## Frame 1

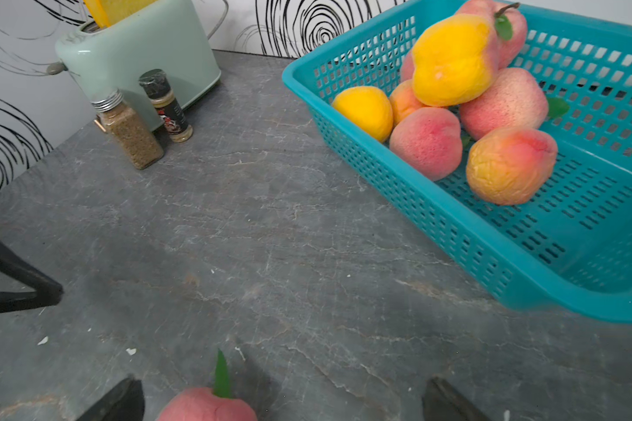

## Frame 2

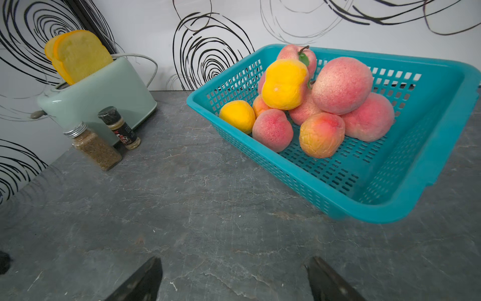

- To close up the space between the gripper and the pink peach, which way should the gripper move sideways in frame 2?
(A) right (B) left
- A
